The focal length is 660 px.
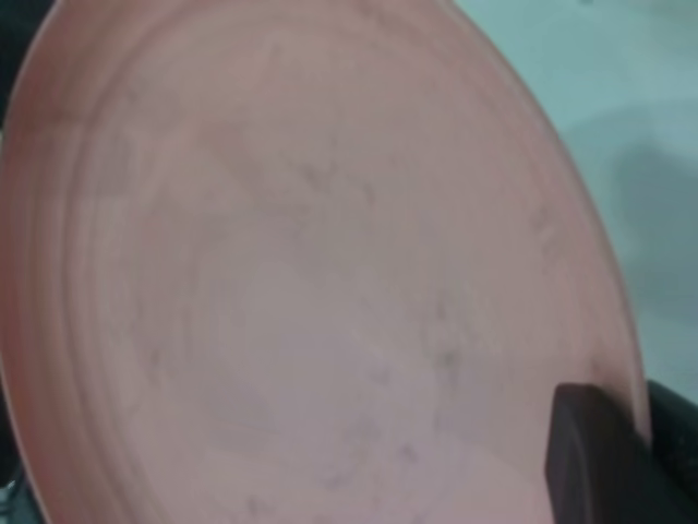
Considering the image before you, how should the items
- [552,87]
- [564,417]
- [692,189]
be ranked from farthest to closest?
[552,87], [692,189], [564,417]

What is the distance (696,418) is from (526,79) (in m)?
0.24

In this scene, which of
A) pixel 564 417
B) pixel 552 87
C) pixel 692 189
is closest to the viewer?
pixel 564 417

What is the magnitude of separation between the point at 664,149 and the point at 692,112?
16 millimetres

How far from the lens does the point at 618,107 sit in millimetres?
281

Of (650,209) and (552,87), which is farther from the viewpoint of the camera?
(552,87)

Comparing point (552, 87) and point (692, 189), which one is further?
point (552, 87)

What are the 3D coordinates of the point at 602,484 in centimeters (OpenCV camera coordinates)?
(3.5, 2.9, 9.1)

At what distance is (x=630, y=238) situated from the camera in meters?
0.27

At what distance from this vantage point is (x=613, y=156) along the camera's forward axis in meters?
0.28

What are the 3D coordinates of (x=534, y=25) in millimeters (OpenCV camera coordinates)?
(92, -116, 321)

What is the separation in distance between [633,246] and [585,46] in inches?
3.71

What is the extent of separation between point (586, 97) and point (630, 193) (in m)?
0.05

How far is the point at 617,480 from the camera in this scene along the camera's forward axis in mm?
92

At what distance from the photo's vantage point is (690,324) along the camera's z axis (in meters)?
0.25

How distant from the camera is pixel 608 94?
0.29 m

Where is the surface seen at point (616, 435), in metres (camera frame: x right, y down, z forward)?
(0.042, 0.026, 0.103)

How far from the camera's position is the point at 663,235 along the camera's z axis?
261mm

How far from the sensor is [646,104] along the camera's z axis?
0.893 feet

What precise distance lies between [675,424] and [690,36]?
20.6 cm

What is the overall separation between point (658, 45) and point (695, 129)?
41mm

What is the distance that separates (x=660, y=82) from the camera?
0.27 meters
